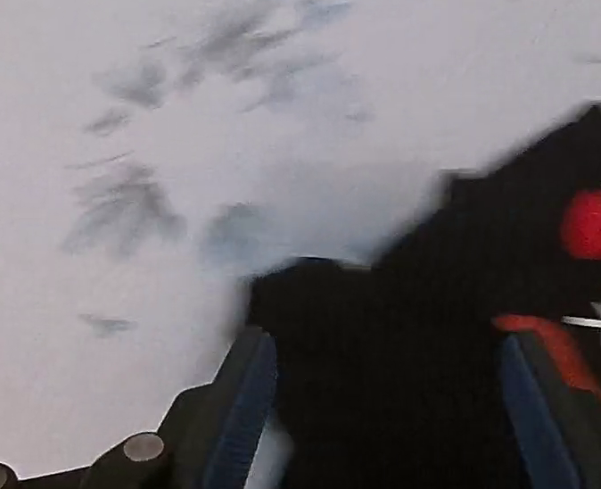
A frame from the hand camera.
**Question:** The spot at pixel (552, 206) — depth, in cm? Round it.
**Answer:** Its depth is about 25 cm.

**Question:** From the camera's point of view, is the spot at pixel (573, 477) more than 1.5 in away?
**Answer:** Yep

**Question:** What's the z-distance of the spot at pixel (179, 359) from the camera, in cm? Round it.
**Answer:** Close to 23 cm.

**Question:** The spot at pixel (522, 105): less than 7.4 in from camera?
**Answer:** Nope

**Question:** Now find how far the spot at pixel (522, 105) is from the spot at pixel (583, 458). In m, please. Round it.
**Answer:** Best guess: 0.26 m.

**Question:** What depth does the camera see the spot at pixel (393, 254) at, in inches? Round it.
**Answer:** Depth: 9 in.

